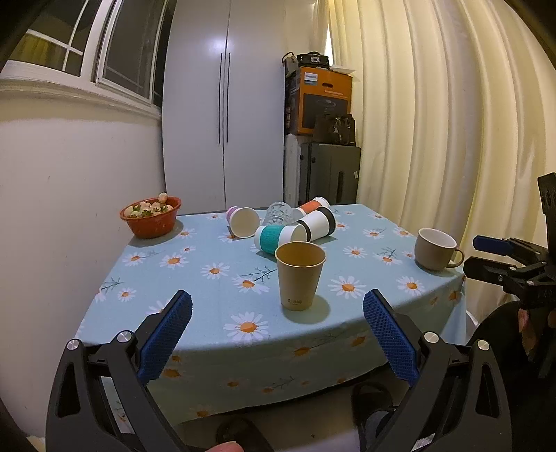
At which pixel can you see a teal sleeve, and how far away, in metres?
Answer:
(270, 239), 0.4 m
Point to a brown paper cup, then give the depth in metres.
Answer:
(300, 274), 0.3 m
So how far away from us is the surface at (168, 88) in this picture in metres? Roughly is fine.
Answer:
1.3
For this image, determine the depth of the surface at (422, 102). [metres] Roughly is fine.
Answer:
0.8
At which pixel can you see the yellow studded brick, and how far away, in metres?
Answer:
No yellow studded brick in this image
